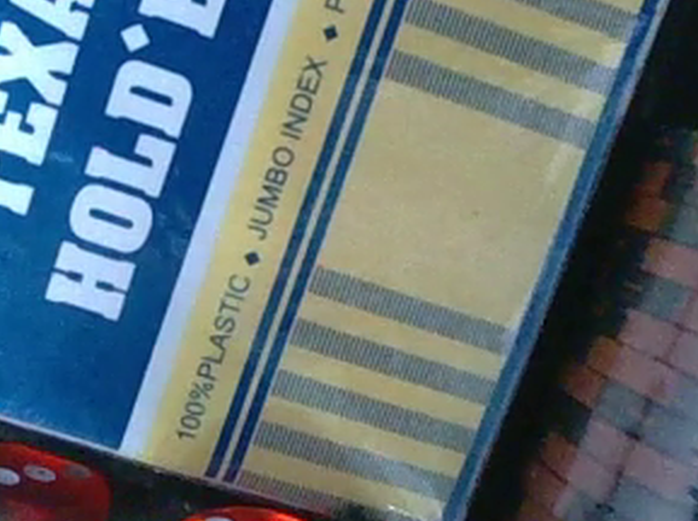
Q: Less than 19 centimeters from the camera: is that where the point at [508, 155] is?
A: yes
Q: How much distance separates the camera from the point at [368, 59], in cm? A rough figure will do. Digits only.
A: 8
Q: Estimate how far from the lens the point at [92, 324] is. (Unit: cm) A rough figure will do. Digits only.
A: 8
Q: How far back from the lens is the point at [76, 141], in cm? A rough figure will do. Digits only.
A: 8
